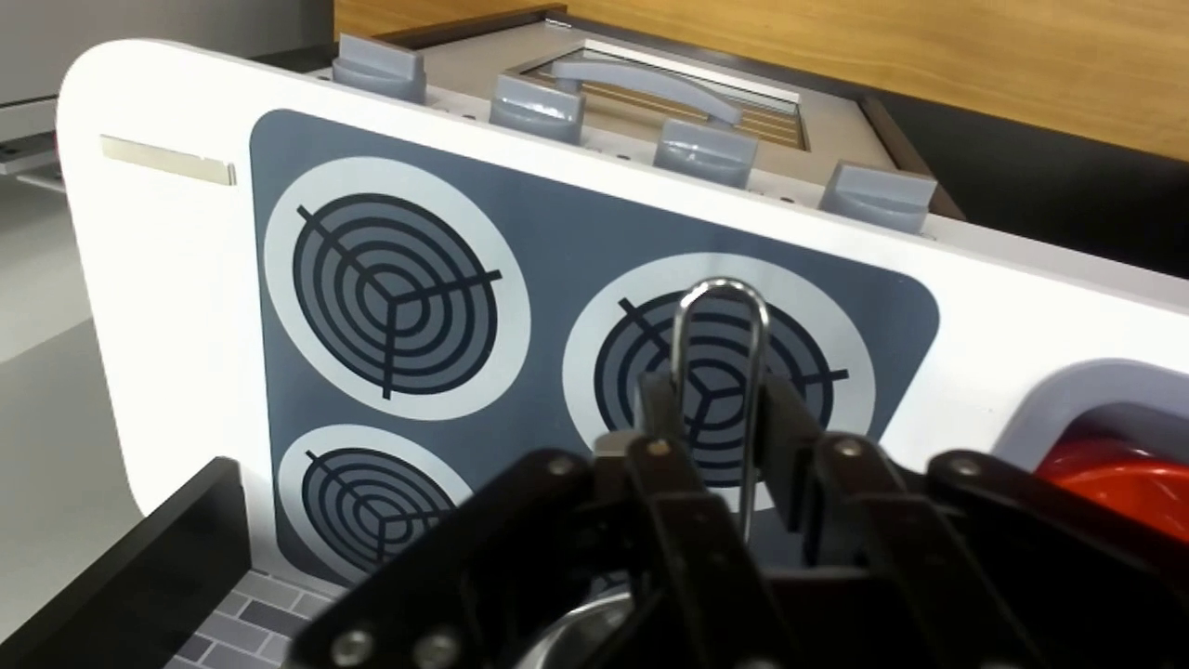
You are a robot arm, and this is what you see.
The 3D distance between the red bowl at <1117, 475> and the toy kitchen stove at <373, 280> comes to 29 cm.
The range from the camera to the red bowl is 26 cm.
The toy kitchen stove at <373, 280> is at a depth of 27 cm.
